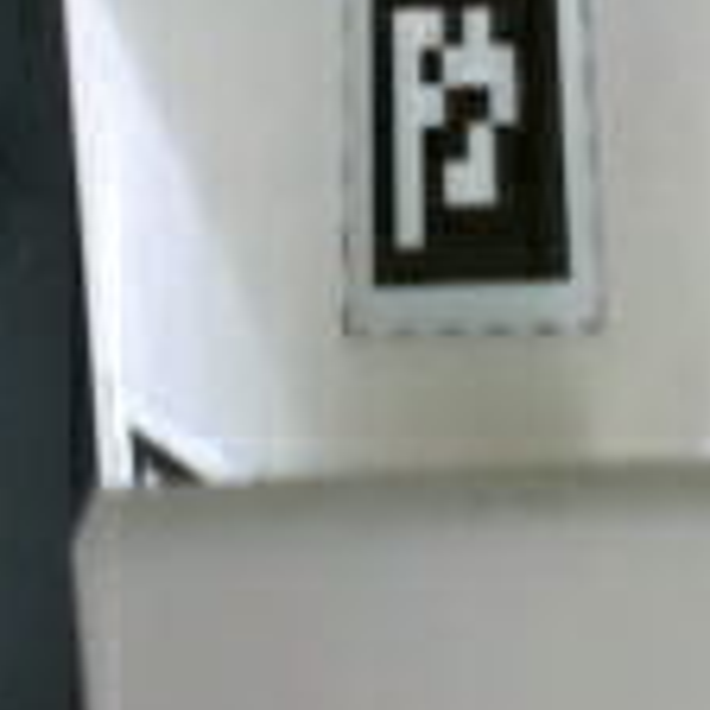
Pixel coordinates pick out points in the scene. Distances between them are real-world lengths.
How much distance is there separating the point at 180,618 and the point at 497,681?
26 millimetres

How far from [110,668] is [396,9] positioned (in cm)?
5.2

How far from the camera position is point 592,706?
0.08 meters

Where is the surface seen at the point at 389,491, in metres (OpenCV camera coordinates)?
(0.003, 0.006, 0.084)

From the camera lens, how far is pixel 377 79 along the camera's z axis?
11.3 cm

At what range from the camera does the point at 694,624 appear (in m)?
0.08

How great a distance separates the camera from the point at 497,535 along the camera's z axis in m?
0.08

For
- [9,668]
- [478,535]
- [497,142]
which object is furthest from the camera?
[9,668]

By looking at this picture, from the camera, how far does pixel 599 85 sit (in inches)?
4.40

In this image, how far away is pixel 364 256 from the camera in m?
0.11

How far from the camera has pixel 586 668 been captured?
8.3 centimetres

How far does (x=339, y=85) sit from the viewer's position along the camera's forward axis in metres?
0.11

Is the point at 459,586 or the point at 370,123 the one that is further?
the point at 370,123

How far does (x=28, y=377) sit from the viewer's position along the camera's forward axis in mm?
135

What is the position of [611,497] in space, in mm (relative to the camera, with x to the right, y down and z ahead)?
(21, 7, 82)

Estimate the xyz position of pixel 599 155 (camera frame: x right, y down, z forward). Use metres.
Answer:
(0.028, -0.013, 0.112)

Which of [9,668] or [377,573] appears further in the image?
[9,668]

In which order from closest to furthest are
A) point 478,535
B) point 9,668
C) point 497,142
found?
point 478,535
point 497,142
point 9,668

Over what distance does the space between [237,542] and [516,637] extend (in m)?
0.02

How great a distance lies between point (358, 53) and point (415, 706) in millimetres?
46
